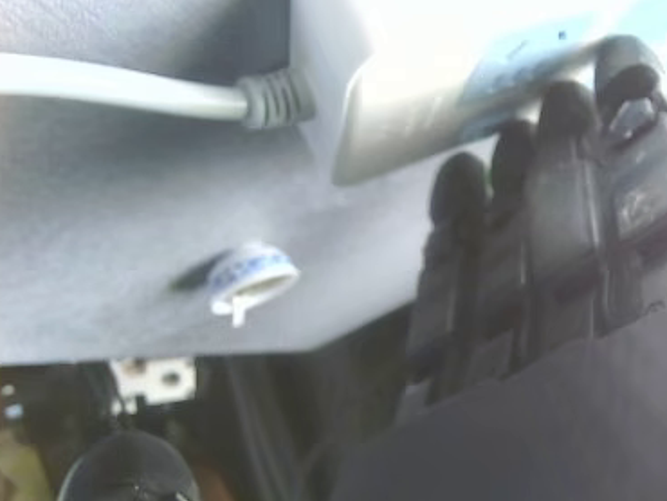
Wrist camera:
pixel (x=87, y=247) vs pixel (x=210, y=67) nearer camera: pixel (x=210, y=67)
distance from camera to pixel (x=217, y=265): 11 in
pixel (x=71, y=224) camera depth: 8 in
pixel (x=63, y=307) distance from viewpoint: 10 in
range pixel (x=63, y=307) to pixel (x=87, y=247): 2 in
